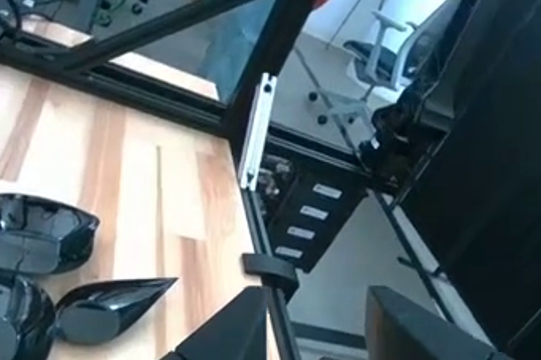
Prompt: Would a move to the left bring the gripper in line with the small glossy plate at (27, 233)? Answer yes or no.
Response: Yes.

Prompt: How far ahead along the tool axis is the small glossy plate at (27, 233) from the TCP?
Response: 25.5 centimeters.

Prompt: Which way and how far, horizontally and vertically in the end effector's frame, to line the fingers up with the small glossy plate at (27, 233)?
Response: Left by 19.2 centimeters, down by 8.0 centimeters.

